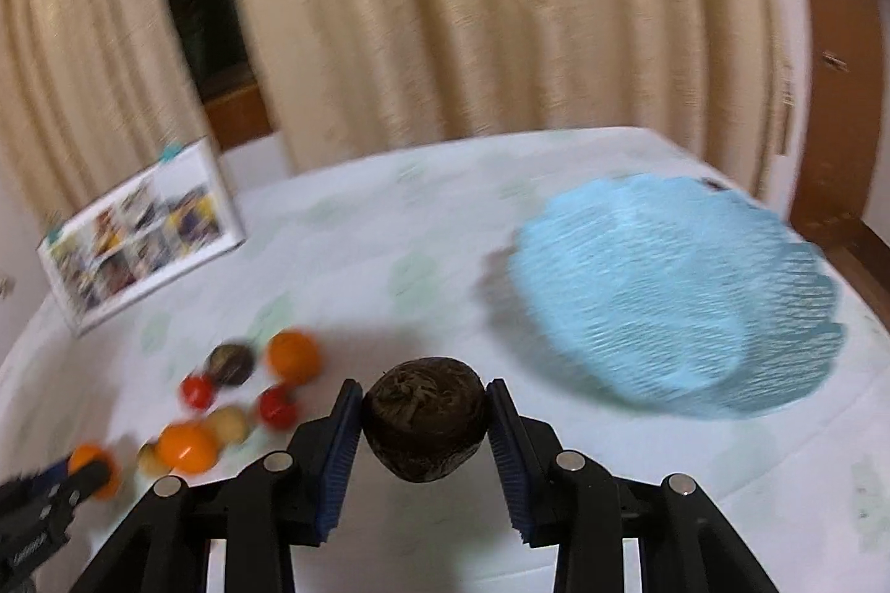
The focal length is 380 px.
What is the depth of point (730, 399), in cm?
15.2
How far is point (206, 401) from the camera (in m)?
0.234
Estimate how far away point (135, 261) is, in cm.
38.3
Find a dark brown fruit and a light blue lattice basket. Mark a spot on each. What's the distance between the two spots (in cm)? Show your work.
Dark brown fruit: at (426, 407), depth ≈ 10.5 cm
Light blue lattice basket: at (670, 287), depth ≈ 23.2 cm
Difference in the image plane ≈ 18.2 cm
Depth difference = 23.2 − 10.5 = 12.7 cm
Distance = √(difference in the image plane² + depth difference²) = √(18.2² + 12.7²) = 22.2 cm
